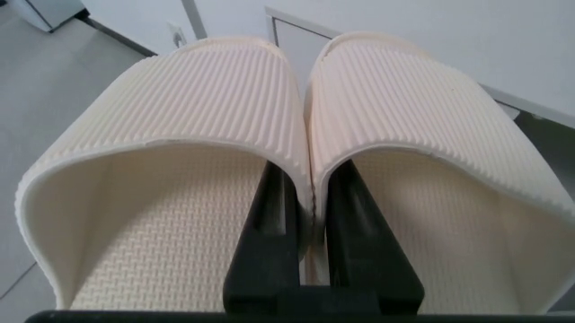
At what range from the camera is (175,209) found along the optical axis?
0.514 ft

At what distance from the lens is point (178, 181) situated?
0.16 meters

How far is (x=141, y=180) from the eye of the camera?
155 mm

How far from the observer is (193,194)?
162mm

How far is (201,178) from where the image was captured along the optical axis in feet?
0.54

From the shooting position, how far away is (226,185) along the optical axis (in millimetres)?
165

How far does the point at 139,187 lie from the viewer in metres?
0.15
